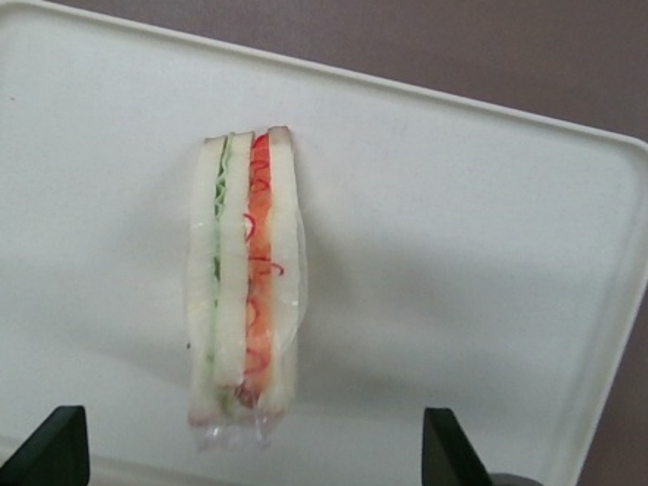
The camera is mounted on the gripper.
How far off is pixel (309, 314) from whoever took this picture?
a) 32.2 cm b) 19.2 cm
a
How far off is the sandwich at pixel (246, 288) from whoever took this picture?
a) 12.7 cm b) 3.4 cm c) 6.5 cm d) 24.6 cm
d
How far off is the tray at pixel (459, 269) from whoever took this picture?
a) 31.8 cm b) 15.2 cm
a
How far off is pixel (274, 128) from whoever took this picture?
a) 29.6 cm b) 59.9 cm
a
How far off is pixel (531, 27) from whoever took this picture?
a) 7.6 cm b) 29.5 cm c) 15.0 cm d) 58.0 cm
b
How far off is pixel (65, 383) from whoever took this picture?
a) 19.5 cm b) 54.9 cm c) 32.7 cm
c
